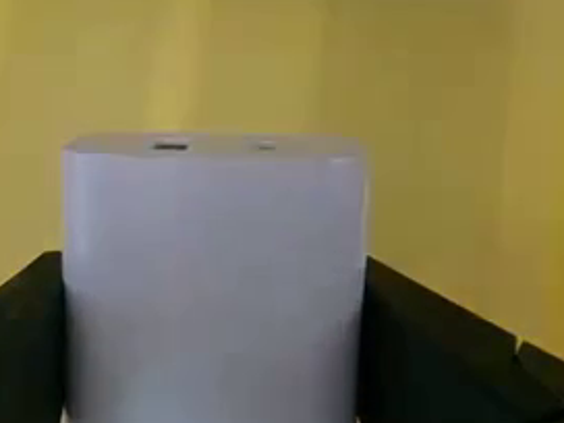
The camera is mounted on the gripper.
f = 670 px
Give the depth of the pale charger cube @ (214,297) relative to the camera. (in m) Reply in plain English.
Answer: Looks like 0.083 m.
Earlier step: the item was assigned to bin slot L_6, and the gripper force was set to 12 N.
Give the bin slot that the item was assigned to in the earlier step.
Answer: Slot L_6.
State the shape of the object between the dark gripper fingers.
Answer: It is a rectangular block with rounded edges.
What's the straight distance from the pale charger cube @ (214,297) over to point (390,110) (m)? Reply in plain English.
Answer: About 0.108 m, straight-line.
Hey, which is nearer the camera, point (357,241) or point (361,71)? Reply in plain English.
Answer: point (357,241)
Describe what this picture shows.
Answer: A white, box-like device with two small openings on top sits between dark gripper fingers in front of a yellow background.
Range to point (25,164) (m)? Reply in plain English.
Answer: Looks like 0.175 m.
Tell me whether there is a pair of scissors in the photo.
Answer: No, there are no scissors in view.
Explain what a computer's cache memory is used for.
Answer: Cache memory stores frequently used data so the processor can reach it quickly.
